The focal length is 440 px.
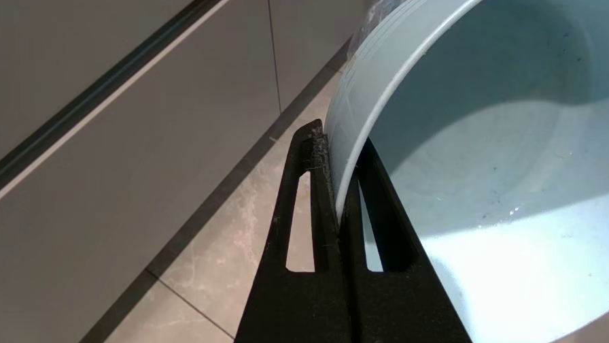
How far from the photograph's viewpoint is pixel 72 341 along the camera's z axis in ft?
1.97

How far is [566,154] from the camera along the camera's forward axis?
204mm

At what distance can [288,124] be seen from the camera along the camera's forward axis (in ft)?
3.09

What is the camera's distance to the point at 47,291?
1.665 feet

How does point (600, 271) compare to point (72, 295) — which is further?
point (72, 295)

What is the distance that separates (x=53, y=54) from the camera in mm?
375

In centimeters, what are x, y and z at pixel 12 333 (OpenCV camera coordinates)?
(-33.0, 18.3, 49.2)

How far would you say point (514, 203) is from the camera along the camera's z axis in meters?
0.22

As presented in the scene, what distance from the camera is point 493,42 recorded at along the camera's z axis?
0.600 feet

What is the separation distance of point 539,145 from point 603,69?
0.04 m

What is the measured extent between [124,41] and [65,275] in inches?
11.37

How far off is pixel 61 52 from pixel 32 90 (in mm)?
42

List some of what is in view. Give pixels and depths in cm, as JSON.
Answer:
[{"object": "grey cabinet drawers", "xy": [26, 111], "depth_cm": 37.9}, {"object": "dish", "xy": [535, 131], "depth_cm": 20.6}]

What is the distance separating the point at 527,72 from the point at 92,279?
56.1 cm

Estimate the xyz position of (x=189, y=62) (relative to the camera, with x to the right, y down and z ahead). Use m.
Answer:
(-0.141, -0.132, 0.535)

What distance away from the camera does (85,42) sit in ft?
1.30

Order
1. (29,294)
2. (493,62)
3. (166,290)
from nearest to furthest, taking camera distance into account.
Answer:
(493,62) < (29,294) < (166,290)

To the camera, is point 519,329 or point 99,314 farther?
point 99,314
